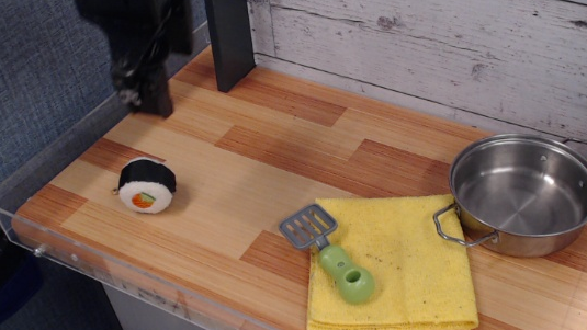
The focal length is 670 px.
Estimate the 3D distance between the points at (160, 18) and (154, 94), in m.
0.045
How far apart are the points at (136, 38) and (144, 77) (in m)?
0.022
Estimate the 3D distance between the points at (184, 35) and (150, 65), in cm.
6.5
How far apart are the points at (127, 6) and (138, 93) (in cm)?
4.8
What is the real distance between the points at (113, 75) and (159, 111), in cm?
4.0
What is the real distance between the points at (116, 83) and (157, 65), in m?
0.026
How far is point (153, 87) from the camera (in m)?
0.390
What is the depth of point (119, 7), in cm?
37.2
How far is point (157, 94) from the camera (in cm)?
39.5
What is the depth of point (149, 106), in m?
0.422
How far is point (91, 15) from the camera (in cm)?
38.0
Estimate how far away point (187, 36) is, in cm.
44.4
